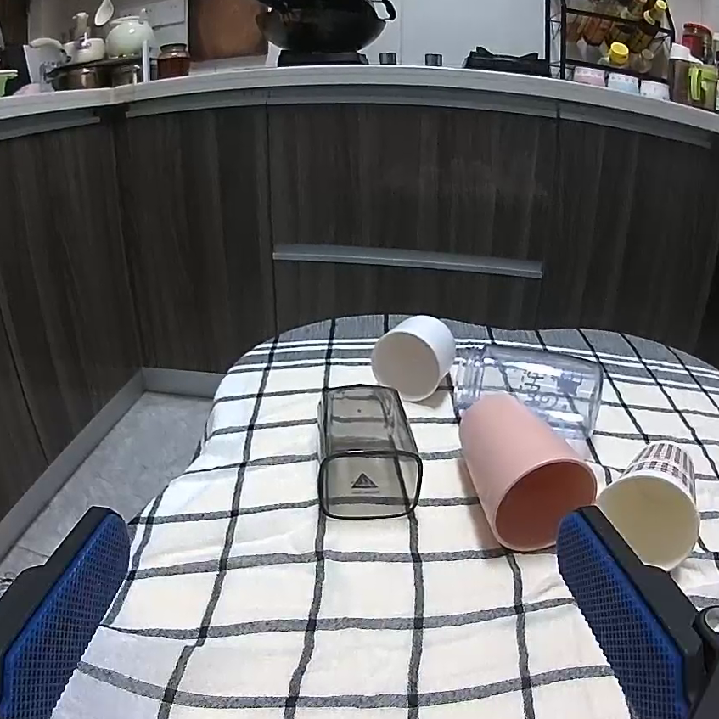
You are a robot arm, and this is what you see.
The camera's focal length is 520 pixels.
> If the arm carries something sideways from the pink cup at pixel 558,485 to the white cup at pixel 412,356, which direction does it move across the picture, left or right? Format: JSON
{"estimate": "left"}
> Judging sizes from this photo as if everything were the same distance away, would you overestimate or underestimate the size of the white cup at pixel 412,356 relative to the pink cup at pixel 558,485? Format: JSON
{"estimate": "underestimate"}
> Held up as a printed transparency and seen from its reverse side, which side of the pink cup at pixel 558,485 would the white cup at pixel 412,356 be on, left or right? Format: JSON
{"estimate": "right"}
